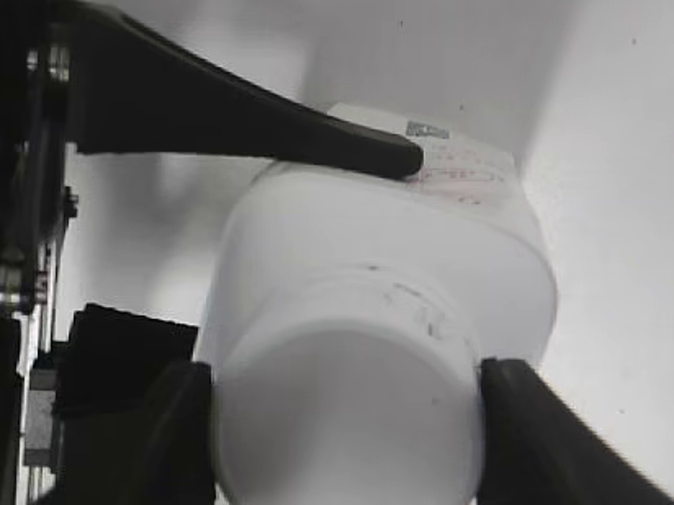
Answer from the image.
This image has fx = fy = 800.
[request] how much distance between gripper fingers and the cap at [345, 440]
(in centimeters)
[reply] I estimate 1.8 centimetres.
